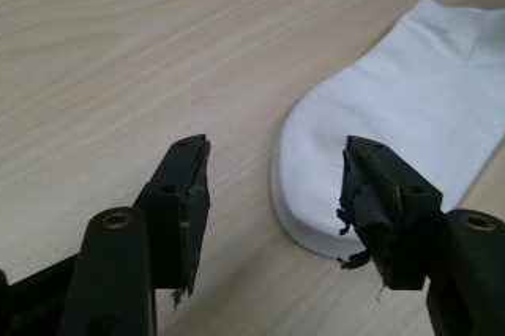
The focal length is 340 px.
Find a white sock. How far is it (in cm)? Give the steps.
Position in the image: (433, 97)
Edge pixels: (354, 63), (462, 194)
Apparent span = √((462 − 354)² + (194 − 63)²) = 170 px
Physical span ≈ 8.5 cm
Distance = focal length × physical span / apparent span = 340 × 8.5 / 170 = 17.0 cm
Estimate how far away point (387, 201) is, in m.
0.073
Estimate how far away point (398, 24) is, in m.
0.209
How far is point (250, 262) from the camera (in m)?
0.132
